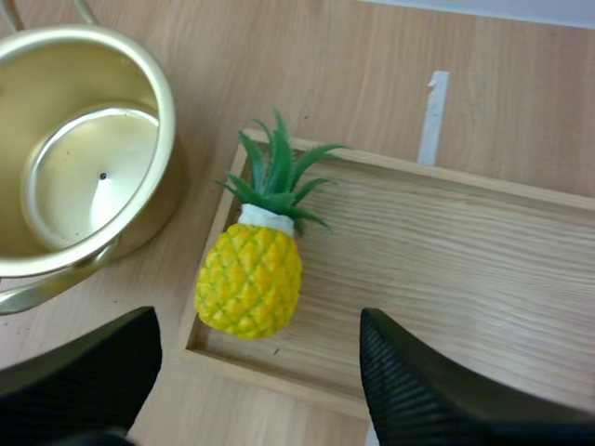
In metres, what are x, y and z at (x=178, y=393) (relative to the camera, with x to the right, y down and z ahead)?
(-0.080, 0.110, 0.236)

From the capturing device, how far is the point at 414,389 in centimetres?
7.4

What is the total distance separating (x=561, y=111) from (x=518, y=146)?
1.71 inches

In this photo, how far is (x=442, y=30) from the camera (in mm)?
287

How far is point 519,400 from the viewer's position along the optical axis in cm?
6.0

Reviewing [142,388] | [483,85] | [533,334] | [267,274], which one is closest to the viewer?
[142,388]

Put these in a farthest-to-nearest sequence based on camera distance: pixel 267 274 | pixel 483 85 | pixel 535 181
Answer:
1. pixel 483 85
2. pixel 535 181
3. pixel 267 274

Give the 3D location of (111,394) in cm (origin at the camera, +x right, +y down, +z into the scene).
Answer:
(-4.7, 4.2, 8.8)

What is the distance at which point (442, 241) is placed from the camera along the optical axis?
23.7 centimetres

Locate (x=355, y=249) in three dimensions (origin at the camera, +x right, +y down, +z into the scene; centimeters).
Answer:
(3.7, 1.5, 24.1)

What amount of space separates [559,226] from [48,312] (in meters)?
0.356

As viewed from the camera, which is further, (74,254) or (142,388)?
(74,254)

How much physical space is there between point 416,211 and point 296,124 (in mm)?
112

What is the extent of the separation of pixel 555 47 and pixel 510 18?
0.041 meters

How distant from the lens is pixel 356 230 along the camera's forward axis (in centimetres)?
24.4

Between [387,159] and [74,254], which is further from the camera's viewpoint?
[387,159]

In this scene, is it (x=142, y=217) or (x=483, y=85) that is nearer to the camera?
(x=142, y=217)

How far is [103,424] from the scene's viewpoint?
8.5cm

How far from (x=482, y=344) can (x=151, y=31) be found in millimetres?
356

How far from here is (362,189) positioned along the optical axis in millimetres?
250

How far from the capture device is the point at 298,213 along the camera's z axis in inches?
8.30

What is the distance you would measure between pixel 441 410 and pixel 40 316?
0.289 metres

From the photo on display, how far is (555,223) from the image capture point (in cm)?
23.2
